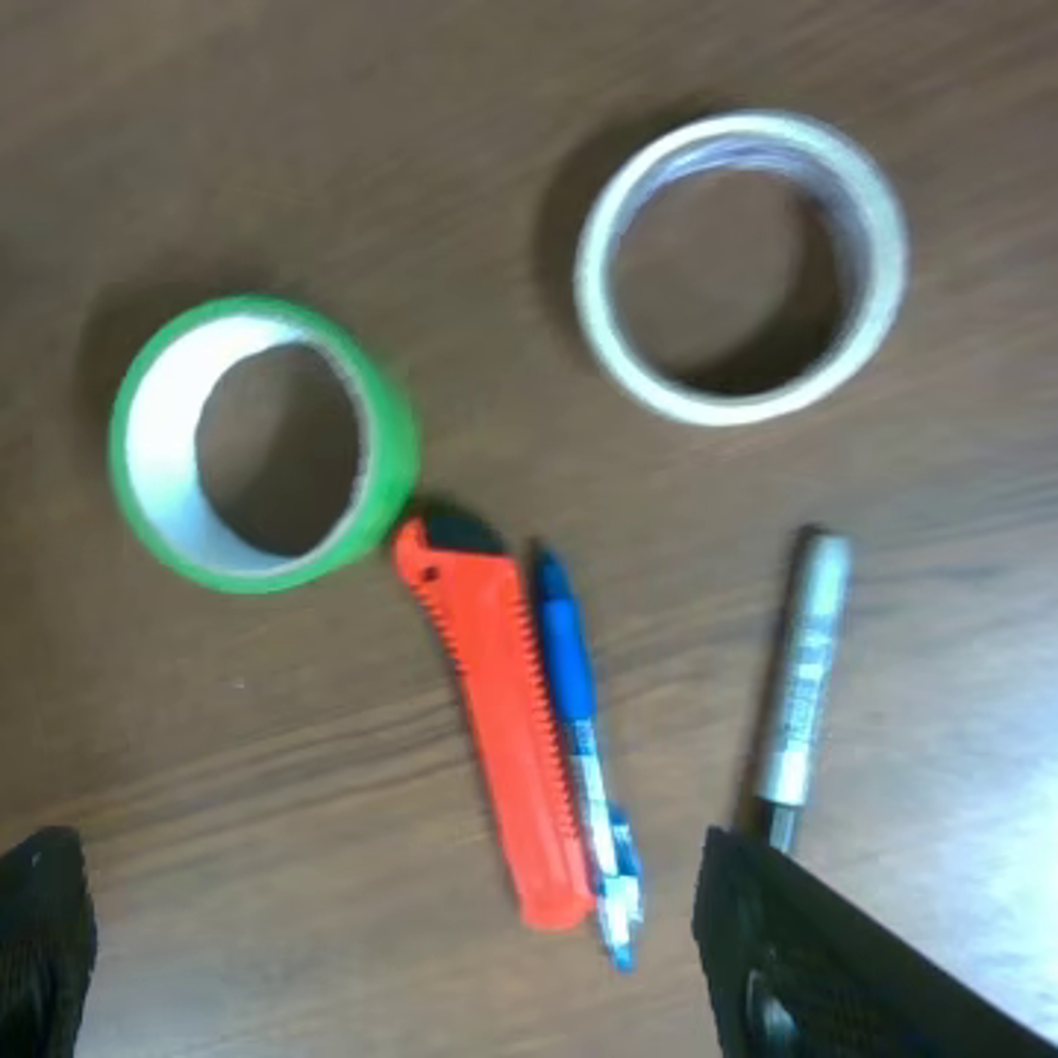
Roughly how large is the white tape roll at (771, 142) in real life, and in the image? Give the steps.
Real size ≈ 9.6 cm
Edge pixels: (589, 343), (892, 192)
Size in the image = √((892 - 589)² + (343 - 192)²) = 339 px
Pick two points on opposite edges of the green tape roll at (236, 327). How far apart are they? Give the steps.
Real size ≈ 9.1 cm
Edge pixels: (153, 553), (359, 347)
Size in the image = √((359 - 153)² + (553 - 347)²) = 291 px
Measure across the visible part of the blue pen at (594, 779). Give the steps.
Real size ≈ 14.3 cm
Edge pixels: (548, 552), (631, 958)
Size in the image = √((631 - 548)² + (958 - 552)²) = 414 px
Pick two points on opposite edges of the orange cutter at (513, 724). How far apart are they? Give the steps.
Real size ≈ 14.5 cm
Edge pixels: (438, 515), (583, 919)
Size in the image = √((583 - 438)² + (919 - 515)²) = 429 px
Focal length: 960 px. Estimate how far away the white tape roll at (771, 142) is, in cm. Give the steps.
Depth = focal length × real size / size in the image = 960 × 9.6 / 339 = 27.2 cm
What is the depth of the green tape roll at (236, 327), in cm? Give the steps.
Depth = focal length × real size / size in the image = 960 × 9.1 / 291 = 30.0 cm
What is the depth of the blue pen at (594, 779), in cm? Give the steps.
Depth = focal length × real size / size in the image = 960 × 14.3 / 414 = 33.2 cm
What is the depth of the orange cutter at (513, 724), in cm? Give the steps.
Depth = focal length × real size / size in the image = 960 × 14.5 / 429 = 32.4 cm
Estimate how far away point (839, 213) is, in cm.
29.1
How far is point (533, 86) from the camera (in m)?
0.319
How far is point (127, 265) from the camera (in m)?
0.349
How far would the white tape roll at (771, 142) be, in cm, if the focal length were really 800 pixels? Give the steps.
Depth = focal length × real size / size in the image = 800 × 9.6 / 339 = 22.7 cm
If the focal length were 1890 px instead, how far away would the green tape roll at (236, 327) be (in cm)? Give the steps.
Depth = focal length × real size / size in the image = 1890 × 9.1 / 291 = 59.1 cm
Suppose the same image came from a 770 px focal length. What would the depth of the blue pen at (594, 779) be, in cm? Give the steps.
Depth = focal length × real size / size in the image = 770 × 14.3 / 414 = 26.6 cm
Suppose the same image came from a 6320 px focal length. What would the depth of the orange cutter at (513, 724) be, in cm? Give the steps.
Depth = focal length × real size / size in the image = 6320 × 14.5 / 429 = 213.6 cm
